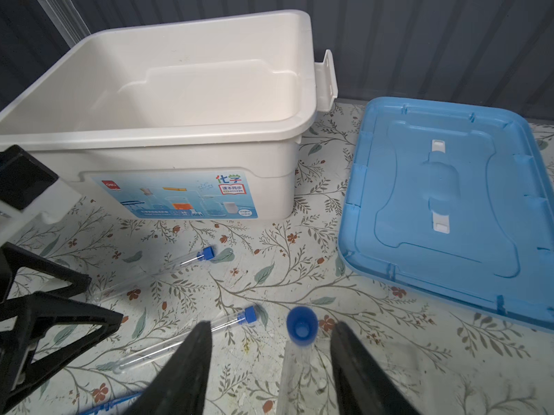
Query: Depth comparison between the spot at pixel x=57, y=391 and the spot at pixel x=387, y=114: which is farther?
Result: the spot at pixel x=387, y=114
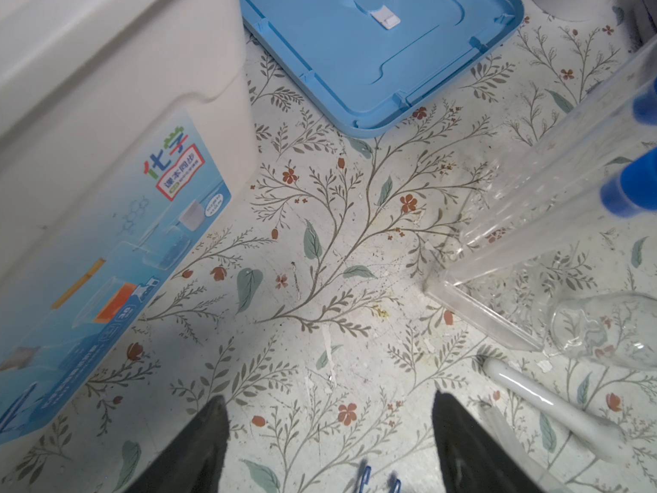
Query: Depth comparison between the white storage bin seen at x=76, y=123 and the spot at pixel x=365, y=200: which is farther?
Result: the spot at pixel x=365, y=200
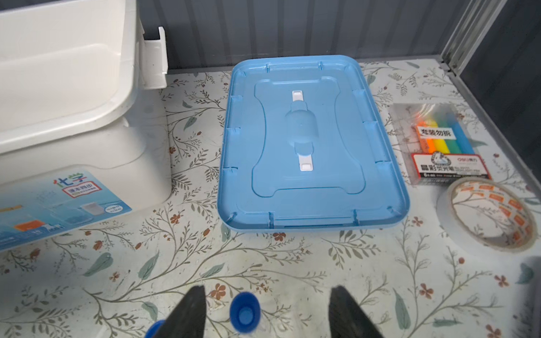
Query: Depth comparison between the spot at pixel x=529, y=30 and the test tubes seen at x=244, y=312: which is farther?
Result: the spot at pixel x=529, y=30
